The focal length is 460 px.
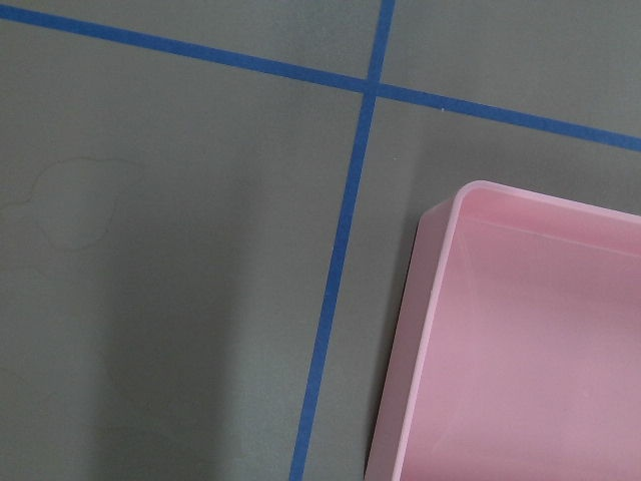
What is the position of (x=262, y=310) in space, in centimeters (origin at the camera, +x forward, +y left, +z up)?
(34.6, 4.4, -5.3)

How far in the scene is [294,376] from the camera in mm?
348

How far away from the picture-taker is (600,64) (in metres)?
0.354

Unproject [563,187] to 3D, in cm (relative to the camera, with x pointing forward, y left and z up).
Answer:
(35.5, -18.5, 3.9)

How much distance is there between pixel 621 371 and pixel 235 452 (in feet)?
0.987

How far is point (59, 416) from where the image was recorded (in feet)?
1.117

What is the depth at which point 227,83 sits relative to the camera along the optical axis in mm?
341

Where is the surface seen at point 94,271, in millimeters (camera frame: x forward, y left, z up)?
(340, 167, -24)

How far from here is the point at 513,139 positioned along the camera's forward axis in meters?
0.352

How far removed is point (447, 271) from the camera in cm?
34.9

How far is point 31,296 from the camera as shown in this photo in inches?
13.31

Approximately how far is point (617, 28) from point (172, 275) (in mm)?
387

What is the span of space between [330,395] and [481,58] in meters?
0.279

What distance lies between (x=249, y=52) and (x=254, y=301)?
0.604 ft

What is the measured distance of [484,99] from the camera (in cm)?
35.1

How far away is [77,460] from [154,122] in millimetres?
256

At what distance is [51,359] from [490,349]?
12.85 inches

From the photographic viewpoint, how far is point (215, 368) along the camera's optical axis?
13.60 inches
